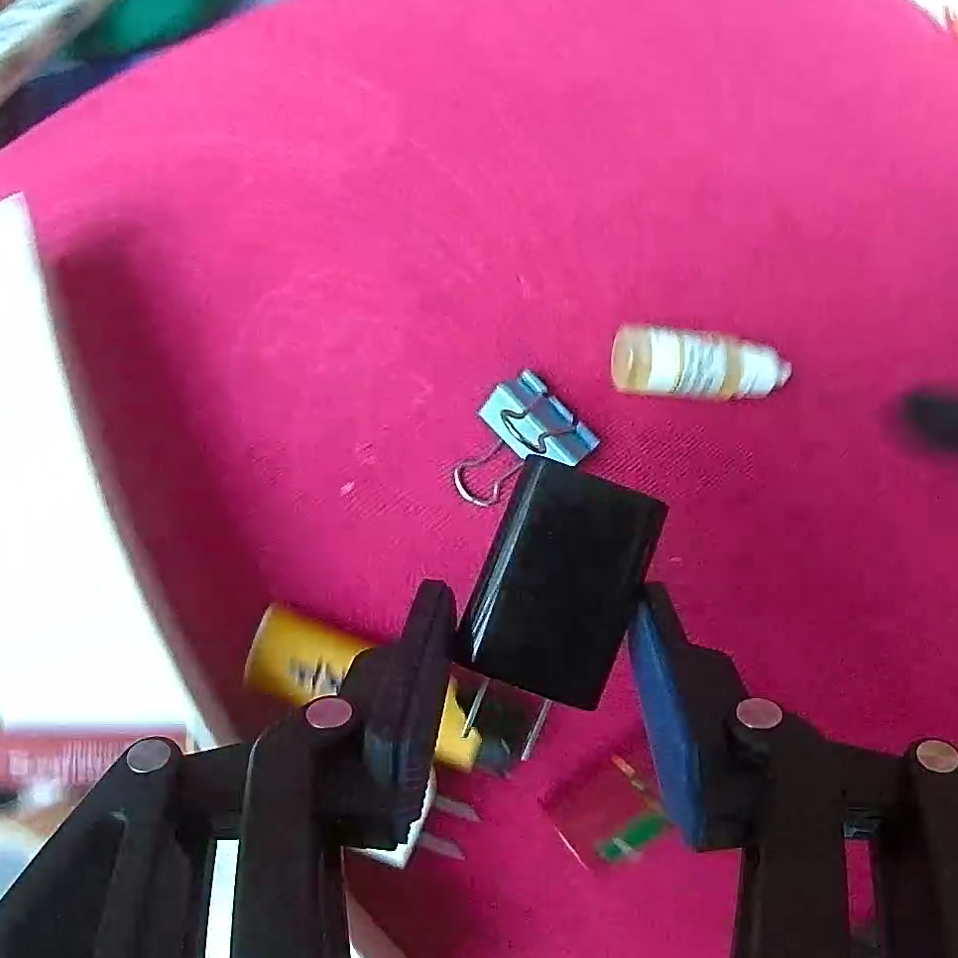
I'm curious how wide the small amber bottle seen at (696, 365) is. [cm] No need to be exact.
2 cm
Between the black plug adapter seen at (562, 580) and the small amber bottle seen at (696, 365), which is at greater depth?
The small amber bottle
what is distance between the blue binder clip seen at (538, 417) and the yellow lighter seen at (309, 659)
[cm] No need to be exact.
10 cm
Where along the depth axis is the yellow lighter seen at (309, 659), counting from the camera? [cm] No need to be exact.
15 cm
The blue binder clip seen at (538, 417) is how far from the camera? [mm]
180 mm
